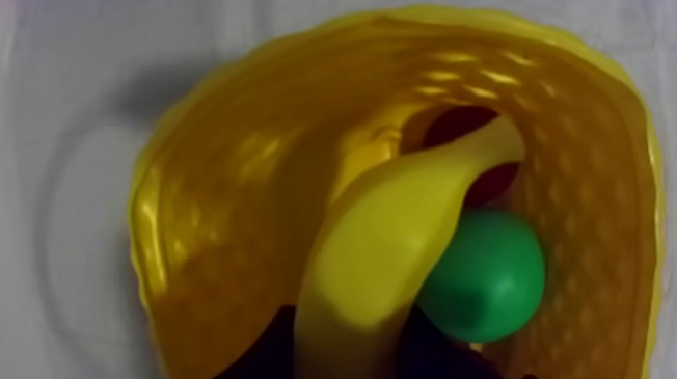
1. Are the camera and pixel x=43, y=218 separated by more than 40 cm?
Nope.
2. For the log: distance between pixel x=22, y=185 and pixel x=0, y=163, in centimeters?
3.2
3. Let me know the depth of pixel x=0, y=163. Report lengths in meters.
0.255
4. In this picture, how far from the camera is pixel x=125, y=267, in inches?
10.2
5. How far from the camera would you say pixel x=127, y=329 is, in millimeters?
263
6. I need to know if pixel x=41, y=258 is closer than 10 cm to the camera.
Nope.
